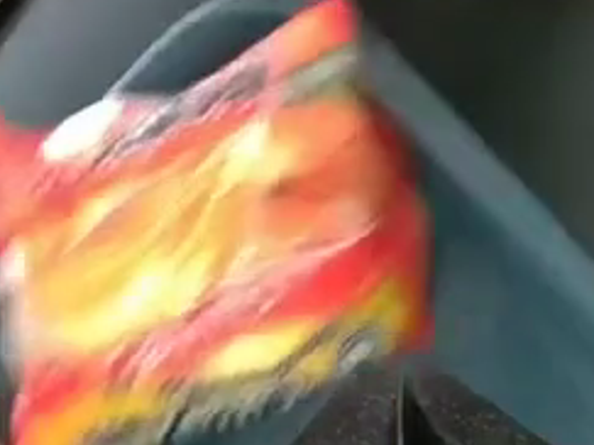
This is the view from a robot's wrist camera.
the depth at the point at x=301, y=365? (Unit: m)

0.209 meters or so.

Looking at this photo, would you say the point at x=96, y=284 is nearer to the camera than the point at x=551, y=304? Write 1 for yes and 0 for no.

1

Estimate the camera's range to the point at x=35, y=72. (Unit: m)

I'd say 0.329 meters.

Which is the closer of the two, the point at x=375, y=6 or the point at x=257, y=304?

It looks like the point at x=257, y=304 is nearer.

Is the point at x=309, y=150 less than 0.1 meters out from the lens? Write 1 for yes and 0 for no.

0

How far do you reckon the point at x=257, y=304 is from the point at x=375, y=6? (Unit: m)

Around 0.135 meters, point to point.

